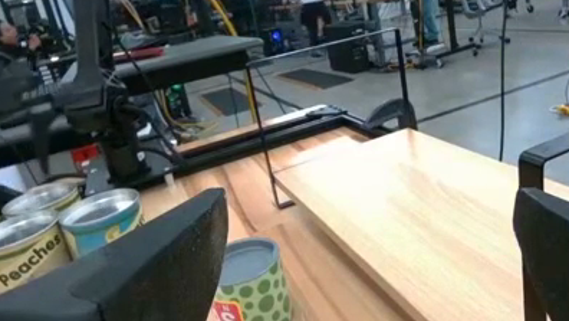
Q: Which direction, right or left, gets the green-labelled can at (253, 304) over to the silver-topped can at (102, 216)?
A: left
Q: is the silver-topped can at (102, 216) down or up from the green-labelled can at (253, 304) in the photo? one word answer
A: up
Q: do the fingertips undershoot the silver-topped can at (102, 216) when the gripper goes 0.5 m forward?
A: No
